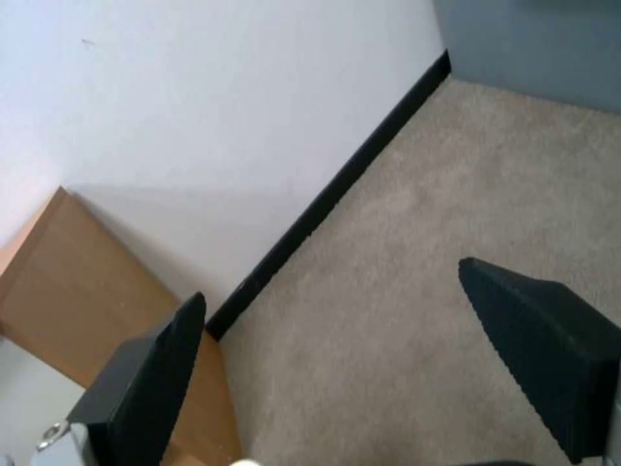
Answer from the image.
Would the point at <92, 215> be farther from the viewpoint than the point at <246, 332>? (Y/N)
N
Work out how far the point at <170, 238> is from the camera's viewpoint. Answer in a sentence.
The point at <170, 238> sits 72.7 centimetres from the camera.
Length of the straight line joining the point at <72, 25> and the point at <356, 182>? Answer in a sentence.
distance from the point at <72, 25> to the point at <356, 182> is roughly 64.9 centimetres
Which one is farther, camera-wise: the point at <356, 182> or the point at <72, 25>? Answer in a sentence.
Of the pair the point at <356, 182> and the point at <72, 25>, the one farther out is the point at <356, 182>.
